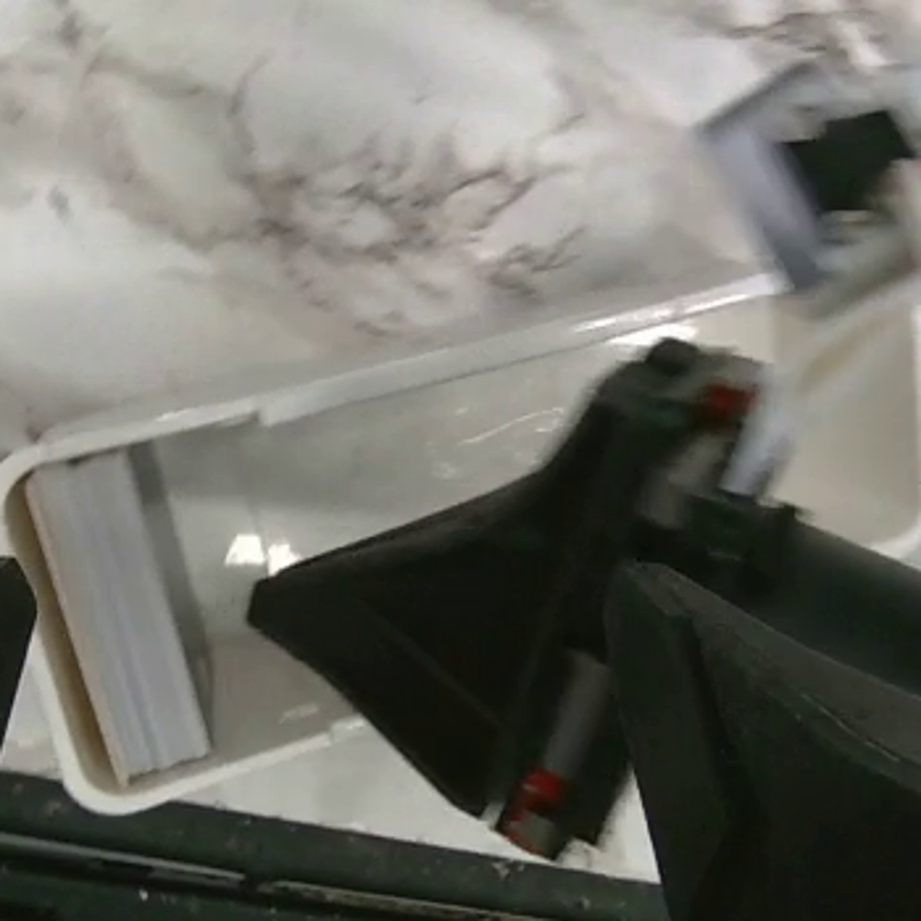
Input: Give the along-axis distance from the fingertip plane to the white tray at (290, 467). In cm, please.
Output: roughly 12.0 cm
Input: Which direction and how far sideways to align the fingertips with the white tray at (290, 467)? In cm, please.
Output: left by 1.5 cm
